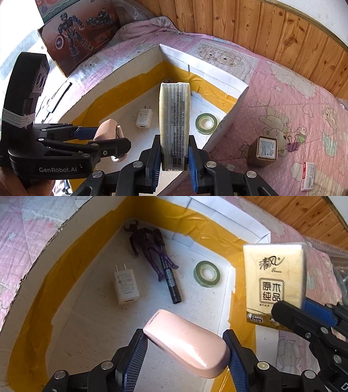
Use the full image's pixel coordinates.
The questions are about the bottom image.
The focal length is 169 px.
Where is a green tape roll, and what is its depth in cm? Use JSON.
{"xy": [207, 273], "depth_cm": 29.0}
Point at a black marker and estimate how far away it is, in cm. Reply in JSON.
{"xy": [168, 274], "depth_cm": 25.3}
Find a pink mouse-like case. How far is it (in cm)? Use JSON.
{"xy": [186, 348], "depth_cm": 9.1}
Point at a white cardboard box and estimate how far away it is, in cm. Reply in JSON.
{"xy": [77, 217], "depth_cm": 11.9}
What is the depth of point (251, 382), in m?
0.068
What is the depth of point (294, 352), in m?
0.309
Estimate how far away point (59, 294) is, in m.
0.145
